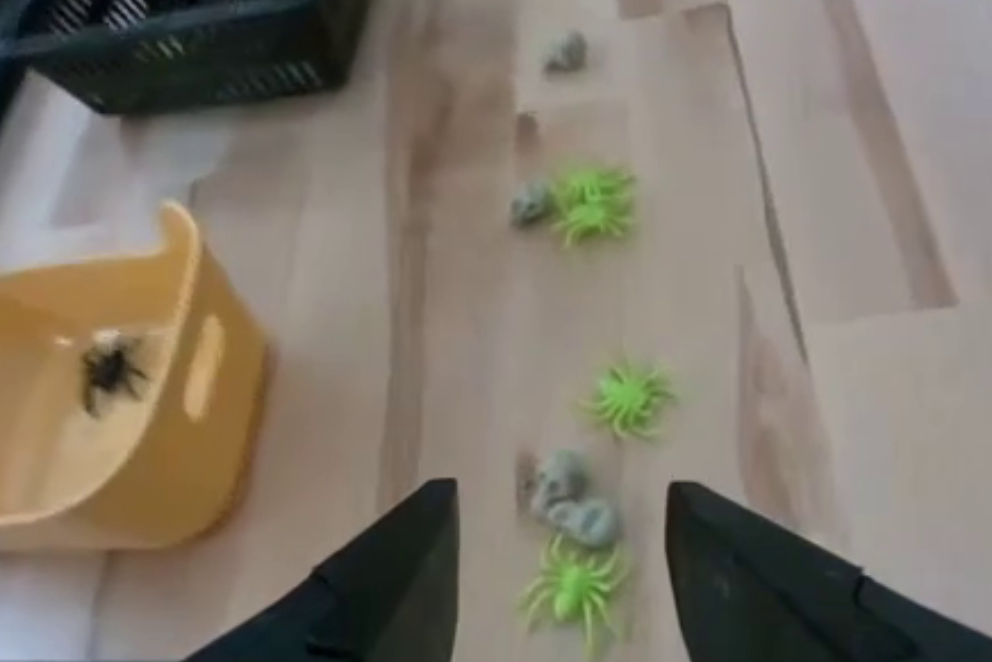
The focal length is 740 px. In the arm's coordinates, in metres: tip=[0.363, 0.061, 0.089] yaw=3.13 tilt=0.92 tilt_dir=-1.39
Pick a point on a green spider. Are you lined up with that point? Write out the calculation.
Green spider: pixel (574, 583)
Where the gripper would land if lowered straight down: (630, 647)
Error right in the image ≈ -0.013 m
Error up in the image ≈ 0.017 m
Image right, in the arm's axes = (cos(yaw), sin(yaw)) = (cos(3.13), sin(3.13)) = (-1.000, 0.012)
Image up, in the arm's axes = (-sin(yaw), cos(yaw)) = (-0.012, -1.000)
Move = error right · image right + error up · image up = -0.013 · (-1.000, 0.012) + 0.017 · (-0.012, -1.000) = (0.013, -0.017) m
Target = tip + move = (0.363, 0.061) + (0.013, -0.017) = (0.376, 0.044) m
Distance to move = √(0.013² + (-0.017)²) = 0.021 m
Lined up (within 0.02 m)? 0.021 ≥ 0.02, so no
